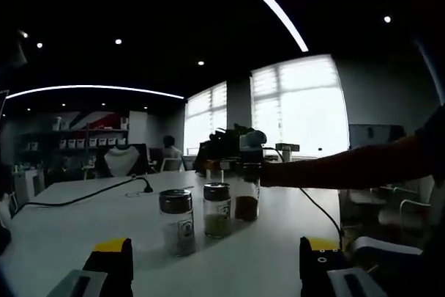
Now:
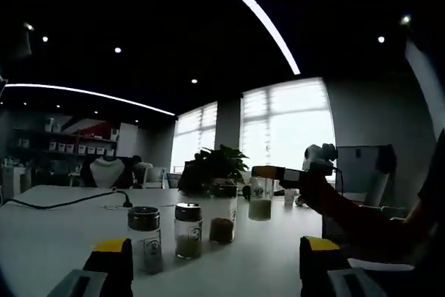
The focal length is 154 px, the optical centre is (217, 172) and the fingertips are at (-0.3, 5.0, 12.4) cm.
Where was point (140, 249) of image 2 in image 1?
[173, 232]
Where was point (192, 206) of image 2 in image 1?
[220, 185]
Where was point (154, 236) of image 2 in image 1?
[187, 218]
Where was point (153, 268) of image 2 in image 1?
[186, 249]
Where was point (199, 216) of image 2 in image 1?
[228, 195]
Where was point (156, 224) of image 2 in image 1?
[189, 206]
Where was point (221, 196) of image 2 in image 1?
[245, 175]
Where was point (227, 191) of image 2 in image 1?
[251, 169]
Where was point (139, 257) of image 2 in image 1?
[172, 240]
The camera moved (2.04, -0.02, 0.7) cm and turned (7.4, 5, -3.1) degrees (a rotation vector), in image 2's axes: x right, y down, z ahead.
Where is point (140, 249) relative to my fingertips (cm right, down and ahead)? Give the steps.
Same point in image 1: (173, 232)
Lens distortion: too large to triangulate
Depth by eye ≈ 15.8 cm
Right of the camera ≈ -9.7 cm
Down from the camera ≈ 9.6 cm
Offset = (right, down, depth) - fingertips = (-9.7, 9.6, 15.8) - (-0.3, 5.0, 12.4) = (-9.4, 4.6, 3.4) cm
Would closing now pinch that exact spot? no
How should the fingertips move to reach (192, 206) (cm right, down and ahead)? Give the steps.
Same point in image 1: (220, 185)
Lens distortion: too large to triangulate
Depth by eye ≈ 23.7 cm
Right of the camera ≈ -4.0 cm
Down from the camera ≈ 5.3 cm
Offset = (right, down, depth) - fingertips = (-4.0, 5.3, 23.7) - (-0.3, 5.0, 12.4) = (-3.7, 0.3, 11.3) cm
Would closing now pinch that exact spot? no
